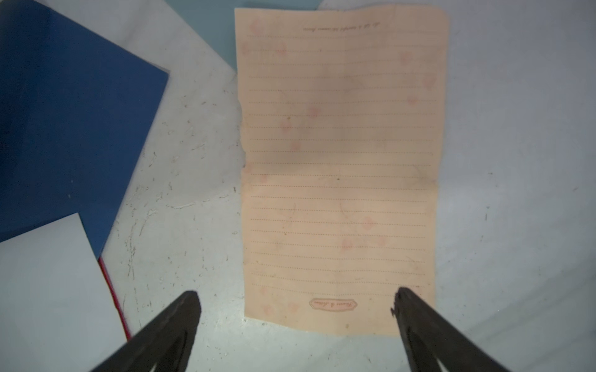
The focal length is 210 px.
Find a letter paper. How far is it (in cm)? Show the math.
Pixel: (338, 161)
Opposite edges: (242, 174), (438, 168)
Apparent size = sqrt((438 - 242)^2 + (174 - 168)^2) = 196 px
True size ≈ 14.2 cm
Depth = focal length * true size / apparent size = 210 * 14.2 / 196 = 15.2 cm
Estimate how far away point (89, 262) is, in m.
0.176
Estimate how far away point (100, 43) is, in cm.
16.2
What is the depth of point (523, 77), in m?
0.137
